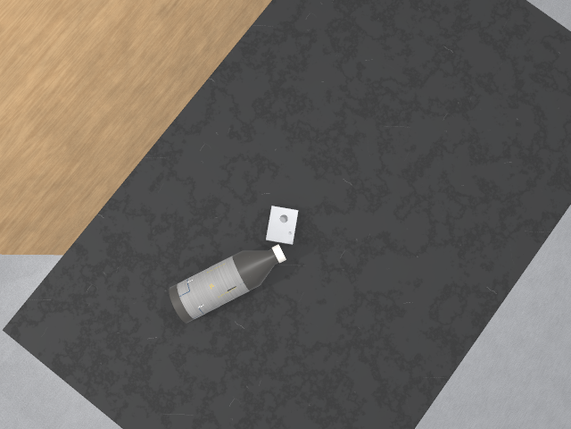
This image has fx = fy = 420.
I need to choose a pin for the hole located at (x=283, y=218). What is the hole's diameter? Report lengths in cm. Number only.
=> 1.4
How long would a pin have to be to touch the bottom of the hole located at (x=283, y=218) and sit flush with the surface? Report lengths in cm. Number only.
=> 1.0
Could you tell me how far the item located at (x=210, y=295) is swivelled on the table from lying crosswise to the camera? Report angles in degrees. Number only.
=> 27
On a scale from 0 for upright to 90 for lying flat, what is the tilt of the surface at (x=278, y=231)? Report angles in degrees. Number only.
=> 90
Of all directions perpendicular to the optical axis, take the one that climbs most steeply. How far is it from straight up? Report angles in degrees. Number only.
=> 84
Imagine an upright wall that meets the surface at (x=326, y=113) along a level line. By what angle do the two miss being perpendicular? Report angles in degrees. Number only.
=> 0
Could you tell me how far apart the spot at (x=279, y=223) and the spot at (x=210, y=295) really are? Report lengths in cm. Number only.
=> 17.3
